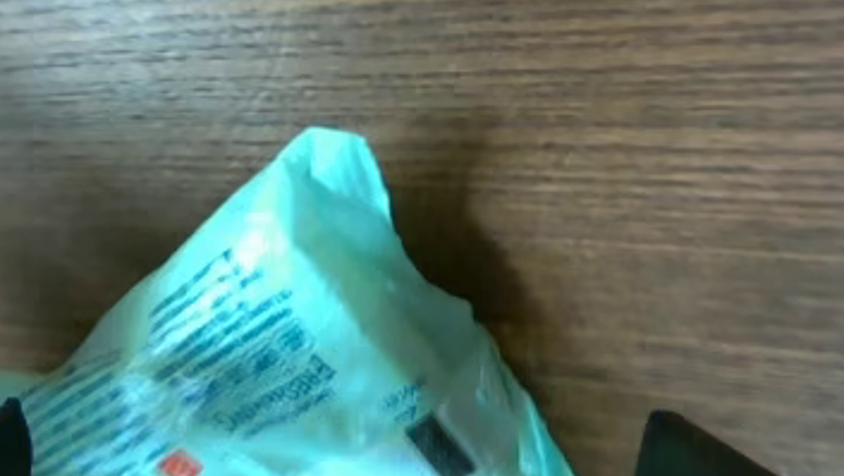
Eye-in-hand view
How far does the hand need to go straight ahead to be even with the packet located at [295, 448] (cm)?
1.0 cm

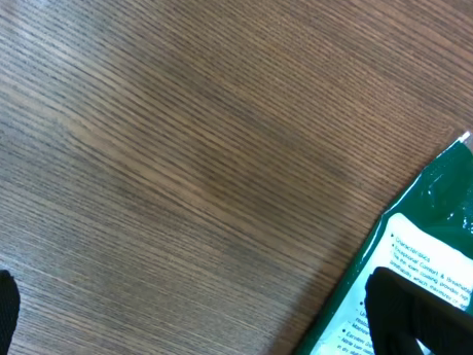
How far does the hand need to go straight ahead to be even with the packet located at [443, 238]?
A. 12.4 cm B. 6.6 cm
B

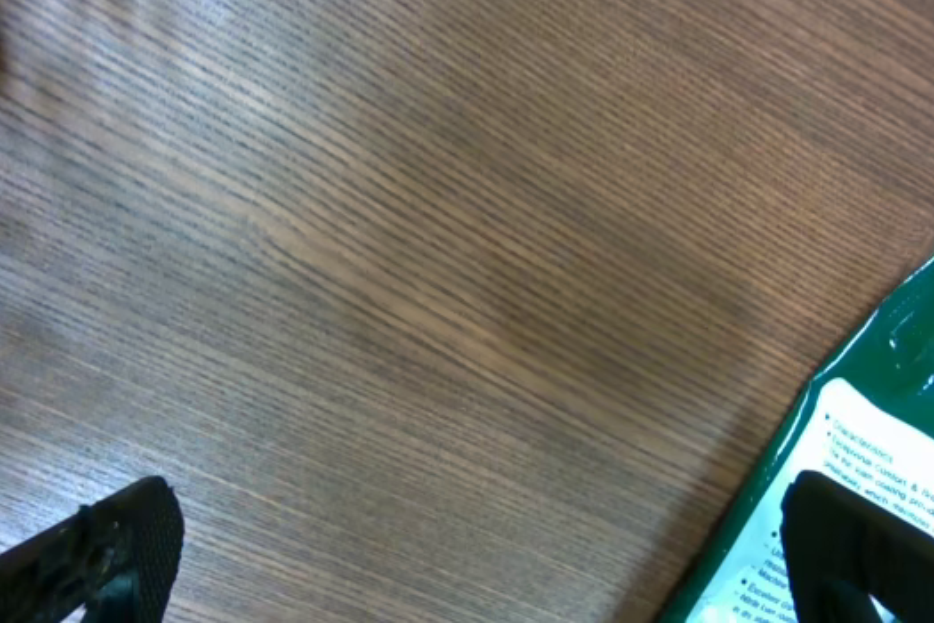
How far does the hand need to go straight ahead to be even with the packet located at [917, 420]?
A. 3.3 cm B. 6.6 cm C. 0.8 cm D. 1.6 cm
B

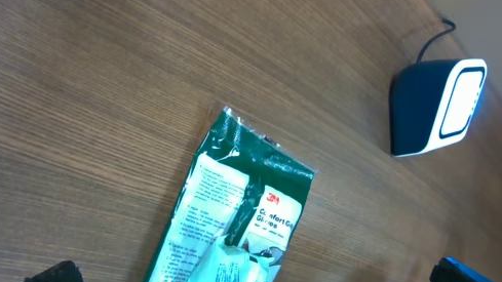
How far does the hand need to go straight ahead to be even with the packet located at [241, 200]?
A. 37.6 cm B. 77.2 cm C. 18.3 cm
C

